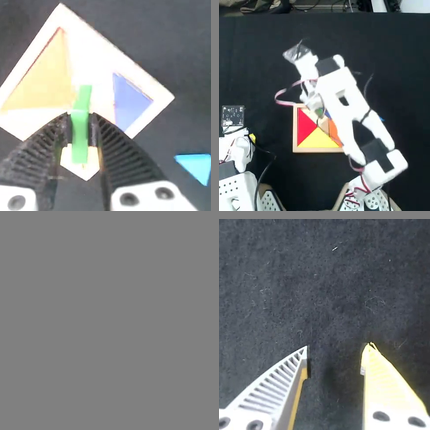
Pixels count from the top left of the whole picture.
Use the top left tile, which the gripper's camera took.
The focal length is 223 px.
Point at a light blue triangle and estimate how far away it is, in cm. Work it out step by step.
Position in the image: (195, 165)
Endpoints: (189, 172), (205, 153)
Apparent size = sqrt((205 - 189)^2 + (172 - 153)^2) = 25 px
Real size ≈ 2.6 cm
Depth = focal length * real size / apparent size = 223 * 2.6 / 25 = 23.2 cm
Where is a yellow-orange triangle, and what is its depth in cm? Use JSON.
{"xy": [42, 80], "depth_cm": 19.5}
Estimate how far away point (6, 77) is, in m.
0.20
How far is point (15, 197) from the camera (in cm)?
7.3
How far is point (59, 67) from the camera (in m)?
0.19
